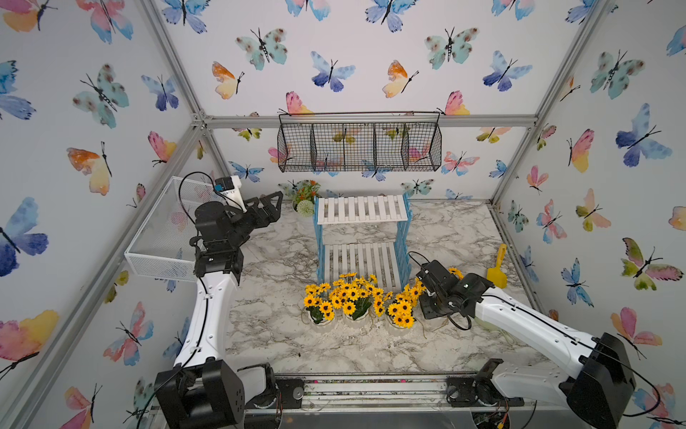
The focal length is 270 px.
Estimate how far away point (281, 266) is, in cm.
102.2
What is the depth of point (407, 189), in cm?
123.3
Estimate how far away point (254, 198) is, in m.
0.752
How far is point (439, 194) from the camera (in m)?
1.256
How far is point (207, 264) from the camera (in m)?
0.540
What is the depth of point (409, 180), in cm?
120.1
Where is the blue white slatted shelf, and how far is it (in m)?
(368, 236), 1.114 m
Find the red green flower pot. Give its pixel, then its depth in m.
(303, 205), 0.993 m
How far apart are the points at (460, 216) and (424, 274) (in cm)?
63.3
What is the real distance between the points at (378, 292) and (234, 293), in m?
0.407
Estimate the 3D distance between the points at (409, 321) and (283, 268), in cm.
51.1
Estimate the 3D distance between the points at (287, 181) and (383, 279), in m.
0.606
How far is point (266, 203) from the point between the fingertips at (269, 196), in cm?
9.8
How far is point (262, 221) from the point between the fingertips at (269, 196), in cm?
10.9
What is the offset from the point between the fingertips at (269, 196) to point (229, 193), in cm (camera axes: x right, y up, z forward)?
-6.2, -0.6, -10.0
